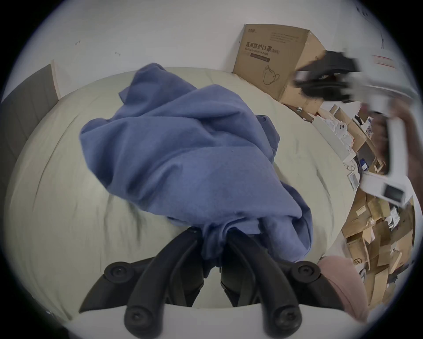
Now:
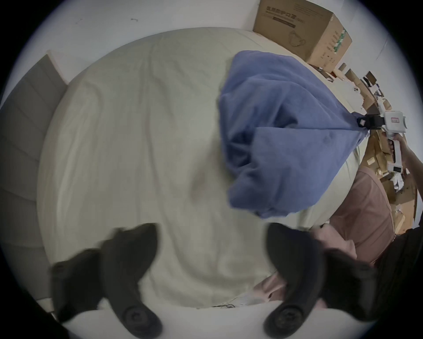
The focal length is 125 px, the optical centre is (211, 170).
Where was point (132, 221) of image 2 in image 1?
out of view
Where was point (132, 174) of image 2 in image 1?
out of view
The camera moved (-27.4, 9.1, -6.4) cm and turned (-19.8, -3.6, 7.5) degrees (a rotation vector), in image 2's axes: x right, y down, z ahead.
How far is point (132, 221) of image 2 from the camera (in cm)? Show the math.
Match in image 1: out of view, so can't triangulate
Depth ≈ 15.0 cm
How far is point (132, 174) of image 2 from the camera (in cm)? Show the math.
Match in image 1: out of view, so can't triangulate
Depth ≈ 16.8 cm
